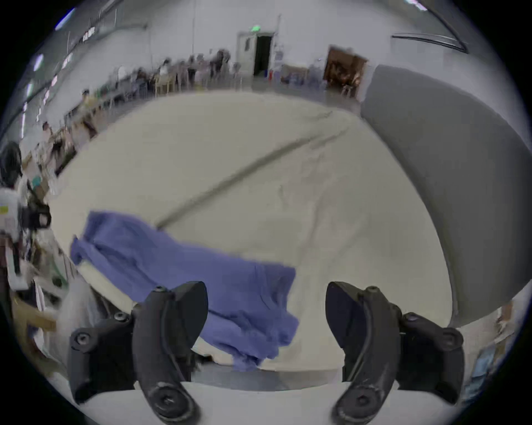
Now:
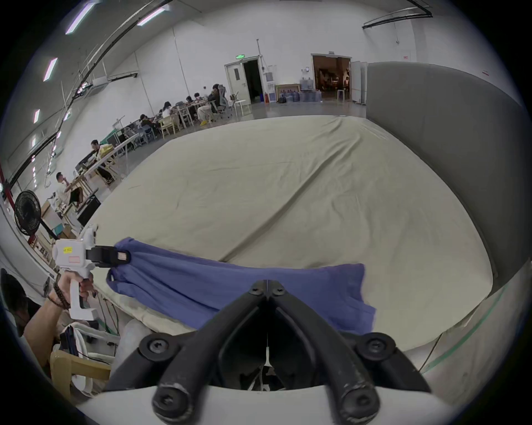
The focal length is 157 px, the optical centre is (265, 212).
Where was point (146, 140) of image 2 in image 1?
[138, 96]
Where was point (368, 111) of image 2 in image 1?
[363, 109]
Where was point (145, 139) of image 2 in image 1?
[137, 94]
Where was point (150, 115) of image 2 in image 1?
[149, 69]
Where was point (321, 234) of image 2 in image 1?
[255, 218]
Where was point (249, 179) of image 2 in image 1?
[208, 148]
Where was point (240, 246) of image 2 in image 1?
[173, 214]
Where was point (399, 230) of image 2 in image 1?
[350, 234]
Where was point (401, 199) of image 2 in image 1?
[364, 202]
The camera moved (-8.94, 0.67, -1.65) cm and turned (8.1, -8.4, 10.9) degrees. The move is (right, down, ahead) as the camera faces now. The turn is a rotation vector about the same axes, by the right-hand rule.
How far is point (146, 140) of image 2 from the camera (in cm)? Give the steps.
Match in image 1: (138, 96)
Lens distortion: too large to triangulate
Estimated depth ≈ 465.9 cm
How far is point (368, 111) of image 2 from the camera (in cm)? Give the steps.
Match in image 1: (363, 109)
Lens distortion: too large to triangulate
Estimated depth ≈ 93.9 cm
